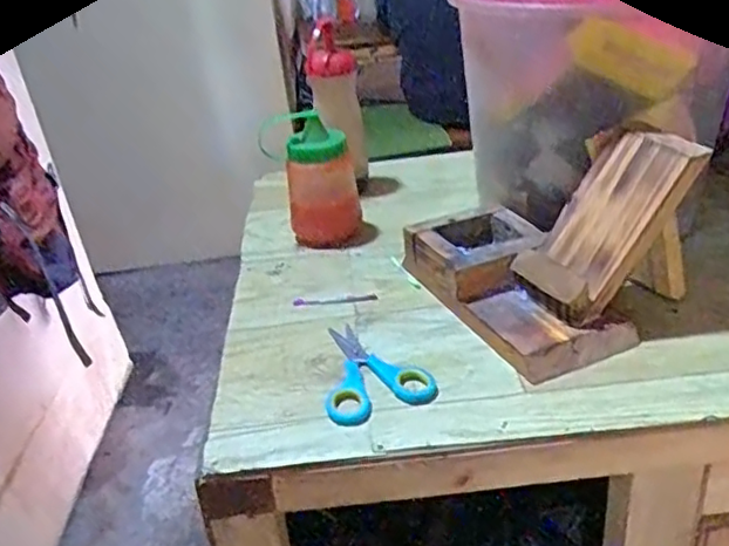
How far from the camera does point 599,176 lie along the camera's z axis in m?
0.573

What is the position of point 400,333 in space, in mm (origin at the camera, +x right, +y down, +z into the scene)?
(29, 49, 584)

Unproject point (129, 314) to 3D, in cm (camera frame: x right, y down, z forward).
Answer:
(-88.3, 15.6, 269.9)

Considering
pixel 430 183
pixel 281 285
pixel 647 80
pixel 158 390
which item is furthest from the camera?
pixel 158 390

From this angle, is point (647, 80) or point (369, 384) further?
point (647, 80)

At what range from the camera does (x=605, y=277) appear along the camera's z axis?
534mm

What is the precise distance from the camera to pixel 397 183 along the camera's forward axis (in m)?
0.880

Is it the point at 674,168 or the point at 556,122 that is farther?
the point at 556,122

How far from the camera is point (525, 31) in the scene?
0.596m

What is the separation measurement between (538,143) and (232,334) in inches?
12.46

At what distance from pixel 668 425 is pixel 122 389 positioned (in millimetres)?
1994

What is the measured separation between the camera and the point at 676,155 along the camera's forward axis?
0.526 m

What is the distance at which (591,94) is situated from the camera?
0.596 meters

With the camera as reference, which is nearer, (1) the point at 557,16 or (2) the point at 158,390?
(1) the point at 557,16

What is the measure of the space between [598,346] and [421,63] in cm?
235.4

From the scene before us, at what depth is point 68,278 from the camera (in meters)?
1.731

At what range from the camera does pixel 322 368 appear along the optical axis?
556mm

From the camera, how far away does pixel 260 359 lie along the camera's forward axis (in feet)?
1.871

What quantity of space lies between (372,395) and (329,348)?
0.249 feet

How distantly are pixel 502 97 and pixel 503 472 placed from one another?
334 mm

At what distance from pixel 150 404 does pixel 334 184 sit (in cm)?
177.8

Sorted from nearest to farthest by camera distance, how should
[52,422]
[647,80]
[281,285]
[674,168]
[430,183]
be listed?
[674,168] < [647,80] < [281,285] < [430,183] < [52,422]

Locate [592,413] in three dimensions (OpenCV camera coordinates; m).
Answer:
(0.153, 0.094, 0.482)
